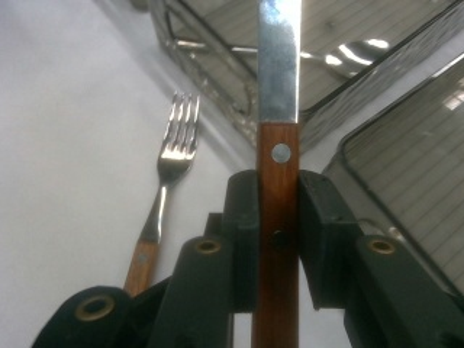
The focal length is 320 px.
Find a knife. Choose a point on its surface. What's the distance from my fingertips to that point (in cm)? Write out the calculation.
Where the fingertips would meet: pixel (274, 192), depth ≈ 11.2 cm
Knife: pixel (276, 315), depth ≈ 8.4 cm
Forward = object depth - fingertip depth = 8.4 - 11.2 = -2.8 cm
Right of the fingertips ≈ -0.2 cm
Down from the fingertips ≈ 3.1 cm
Total distance = √(forward² + right² + down²) = √((-2.8)² + (-0.2)² + 3.1²) = 4.2 cm
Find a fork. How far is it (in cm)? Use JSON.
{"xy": [180, 142], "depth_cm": 22.7}
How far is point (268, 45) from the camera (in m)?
0.083
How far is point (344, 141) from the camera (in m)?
0.147
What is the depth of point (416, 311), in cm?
4.9
